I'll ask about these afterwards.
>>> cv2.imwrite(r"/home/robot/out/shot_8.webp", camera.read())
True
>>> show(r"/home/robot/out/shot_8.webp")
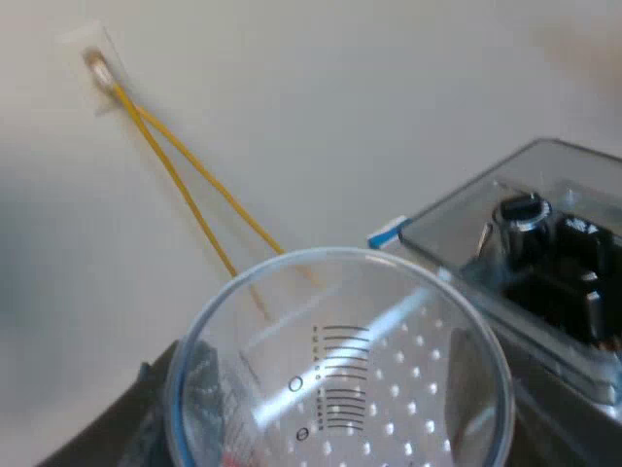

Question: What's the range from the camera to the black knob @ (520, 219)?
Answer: 13.8in.

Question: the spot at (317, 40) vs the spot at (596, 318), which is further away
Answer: The spot at (317, 40).

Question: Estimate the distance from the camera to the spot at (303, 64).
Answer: 43.4in.

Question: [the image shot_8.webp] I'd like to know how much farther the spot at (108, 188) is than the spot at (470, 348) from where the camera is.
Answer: 36.3in.

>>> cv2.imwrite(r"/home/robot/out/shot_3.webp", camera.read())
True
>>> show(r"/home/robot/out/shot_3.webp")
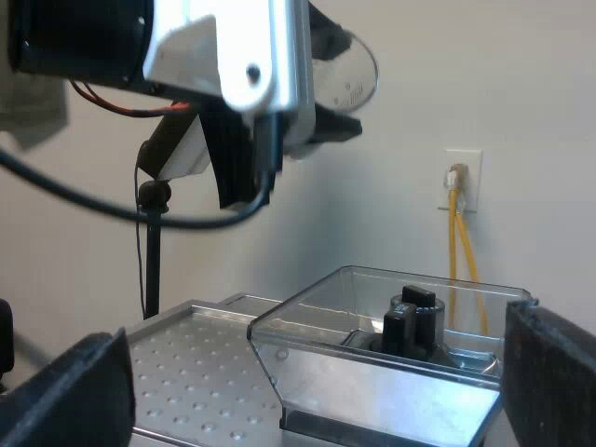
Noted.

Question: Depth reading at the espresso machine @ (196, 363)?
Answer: 15.9in.

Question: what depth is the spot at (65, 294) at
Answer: 66.5in.

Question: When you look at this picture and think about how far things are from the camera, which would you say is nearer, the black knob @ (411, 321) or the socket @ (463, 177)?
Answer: The black knob.

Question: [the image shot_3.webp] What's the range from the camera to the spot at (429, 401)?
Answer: 10.7in.

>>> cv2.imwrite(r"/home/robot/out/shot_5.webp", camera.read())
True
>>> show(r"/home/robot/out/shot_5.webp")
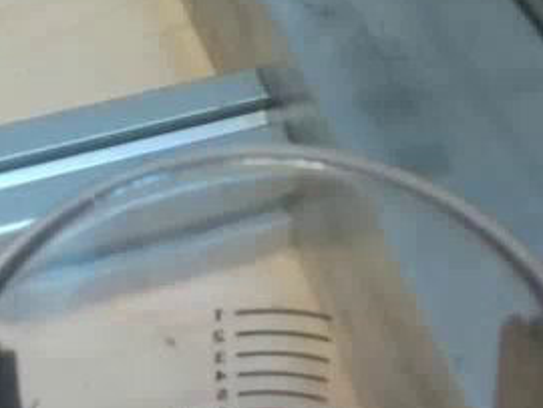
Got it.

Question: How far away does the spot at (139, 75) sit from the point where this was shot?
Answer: 12.0in.

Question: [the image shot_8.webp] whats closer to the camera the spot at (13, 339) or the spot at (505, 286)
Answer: The spot at (505, 286).

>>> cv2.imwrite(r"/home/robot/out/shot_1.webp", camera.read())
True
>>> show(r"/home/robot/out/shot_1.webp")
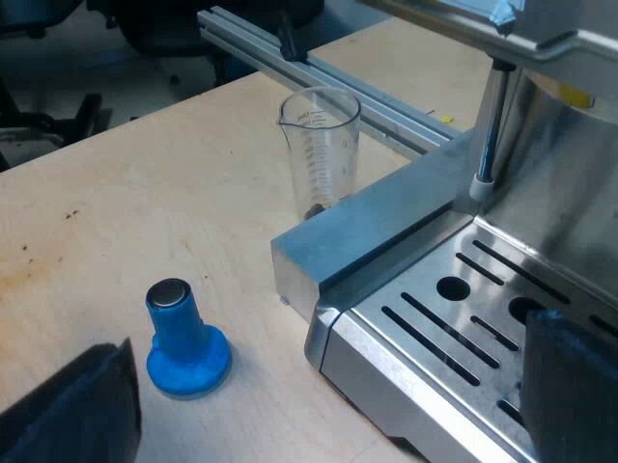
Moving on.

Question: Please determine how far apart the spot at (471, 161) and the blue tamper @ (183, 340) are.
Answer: 7.9in.

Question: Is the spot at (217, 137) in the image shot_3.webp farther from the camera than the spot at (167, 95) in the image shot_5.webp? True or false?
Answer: True.

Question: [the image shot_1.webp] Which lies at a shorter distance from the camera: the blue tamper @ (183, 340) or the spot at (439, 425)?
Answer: The spot at (439, 425).

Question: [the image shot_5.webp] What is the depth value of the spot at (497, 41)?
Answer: 9.5in.

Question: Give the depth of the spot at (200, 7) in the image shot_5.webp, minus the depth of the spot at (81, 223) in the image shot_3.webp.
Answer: -51.5in.

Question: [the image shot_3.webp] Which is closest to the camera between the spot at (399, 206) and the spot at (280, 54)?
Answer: The spot at (280, 54).

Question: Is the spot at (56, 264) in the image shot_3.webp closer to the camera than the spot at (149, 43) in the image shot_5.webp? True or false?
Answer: False.

